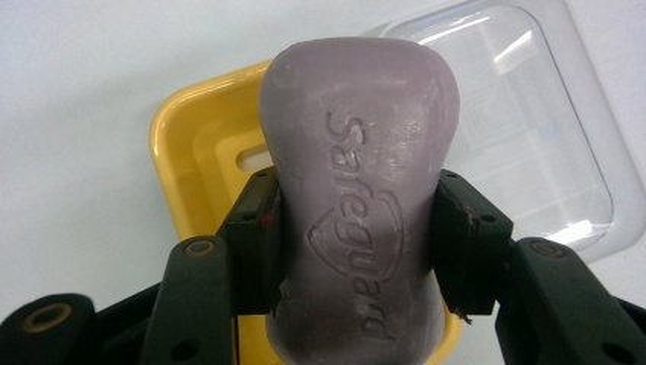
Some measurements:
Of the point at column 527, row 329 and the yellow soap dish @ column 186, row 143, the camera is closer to the point at column 527, row 329.
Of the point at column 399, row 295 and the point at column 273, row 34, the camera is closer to the point at column 399, row 295.
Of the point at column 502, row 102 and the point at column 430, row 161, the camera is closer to the point at column 430, row 161.
